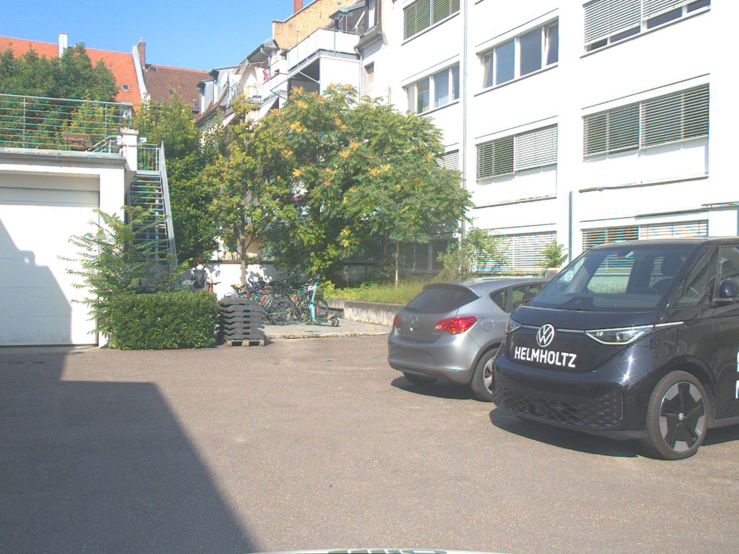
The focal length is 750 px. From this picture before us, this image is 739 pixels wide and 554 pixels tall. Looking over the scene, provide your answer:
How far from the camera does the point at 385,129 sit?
966 inches

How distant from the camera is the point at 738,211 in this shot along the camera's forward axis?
1713 cm

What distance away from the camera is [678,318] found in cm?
638

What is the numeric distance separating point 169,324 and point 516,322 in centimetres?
897

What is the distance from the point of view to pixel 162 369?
11990 mm

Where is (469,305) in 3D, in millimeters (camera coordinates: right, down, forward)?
(1236, 333, 9224)

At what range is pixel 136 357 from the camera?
521 inches

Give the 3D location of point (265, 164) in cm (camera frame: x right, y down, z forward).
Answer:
(-362, -375, 2591)

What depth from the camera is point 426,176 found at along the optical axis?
23194 millimetres

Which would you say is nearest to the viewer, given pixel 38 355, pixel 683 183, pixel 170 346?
pixel 38 355

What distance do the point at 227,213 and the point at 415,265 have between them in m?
9.35

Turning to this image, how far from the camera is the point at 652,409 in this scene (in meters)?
6.23

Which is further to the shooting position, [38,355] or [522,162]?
[522,162]

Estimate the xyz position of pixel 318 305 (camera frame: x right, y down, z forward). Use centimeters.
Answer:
(-142, 74, 2049)

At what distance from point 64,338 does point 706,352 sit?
14.1 m

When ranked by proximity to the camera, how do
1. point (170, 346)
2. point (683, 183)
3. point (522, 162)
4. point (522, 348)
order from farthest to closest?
point (522, 162) → point (683, 183) → point (170, 346) → point (522, 348)

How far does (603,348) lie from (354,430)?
245 centimetres

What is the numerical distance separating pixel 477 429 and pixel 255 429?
221 cm

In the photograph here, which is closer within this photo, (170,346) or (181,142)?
(170,346)

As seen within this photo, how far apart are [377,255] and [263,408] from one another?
18.4m

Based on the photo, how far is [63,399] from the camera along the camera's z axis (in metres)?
8.82

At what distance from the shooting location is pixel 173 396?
9092 mm
